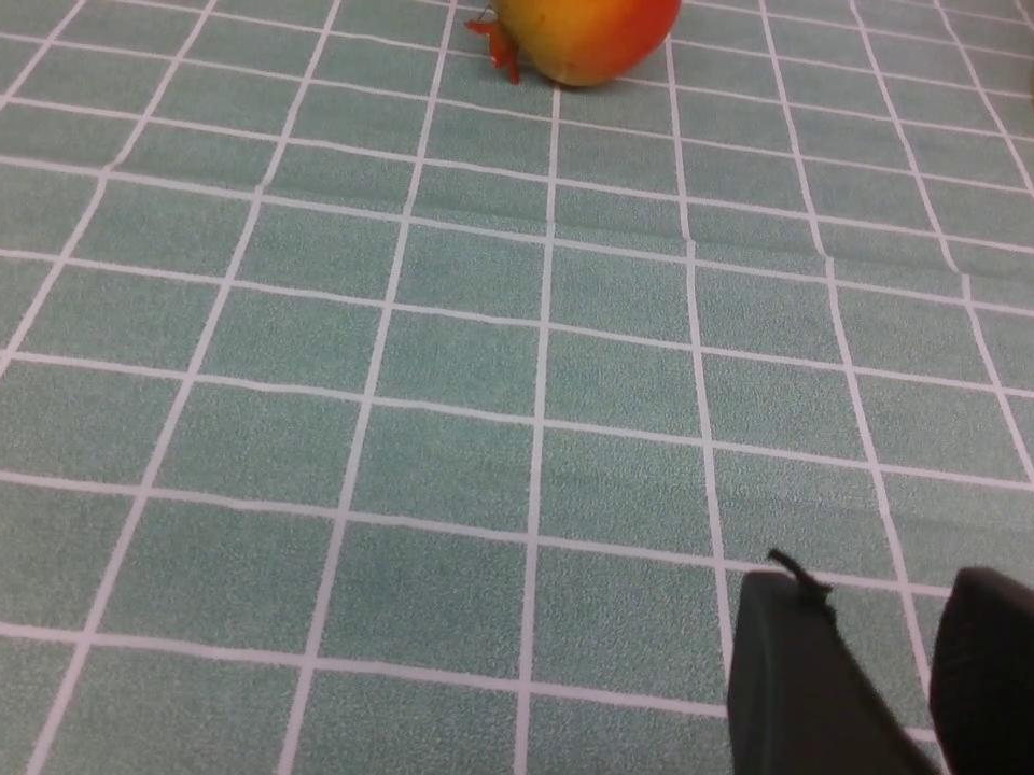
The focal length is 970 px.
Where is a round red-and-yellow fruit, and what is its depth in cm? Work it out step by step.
Location: (586, 38)
Endpoints: (488, 43), (661, 43)
Size in pixels = 661 - 488 = 173 px
Physical size ~ 7.0 cm
Distance = focal length * physical size / size in pixels = 970 * 7.0 / 173 = 39.2 cm
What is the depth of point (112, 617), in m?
0.22
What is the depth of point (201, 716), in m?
0.21
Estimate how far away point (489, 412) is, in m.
0.28
